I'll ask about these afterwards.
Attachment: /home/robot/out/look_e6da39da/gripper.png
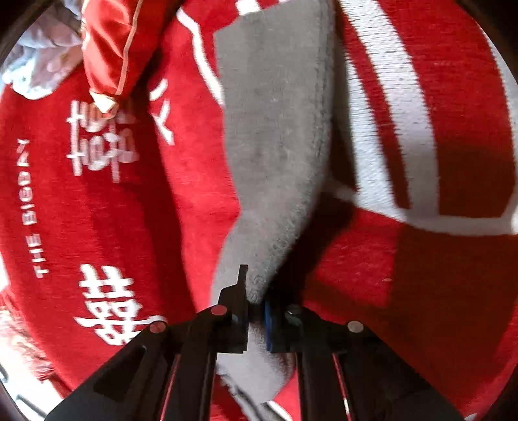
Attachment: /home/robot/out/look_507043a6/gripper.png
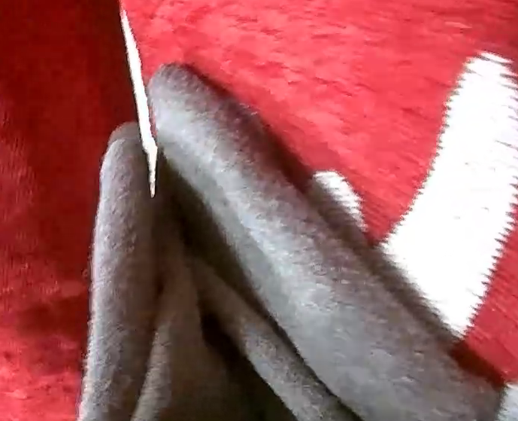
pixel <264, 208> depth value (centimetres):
12
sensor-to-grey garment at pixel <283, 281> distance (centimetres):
12
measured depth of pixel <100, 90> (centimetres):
25
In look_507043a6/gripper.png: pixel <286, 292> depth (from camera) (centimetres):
12
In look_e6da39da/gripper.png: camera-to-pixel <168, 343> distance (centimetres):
6
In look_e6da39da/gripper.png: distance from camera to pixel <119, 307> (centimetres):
30
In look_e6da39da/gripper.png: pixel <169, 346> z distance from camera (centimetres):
6
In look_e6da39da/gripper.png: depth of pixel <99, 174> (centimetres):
27
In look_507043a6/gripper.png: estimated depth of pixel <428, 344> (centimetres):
9
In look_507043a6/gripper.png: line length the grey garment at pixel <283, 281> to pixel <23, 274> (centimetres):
21
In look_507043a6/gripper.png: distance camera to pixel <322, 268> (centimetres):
11
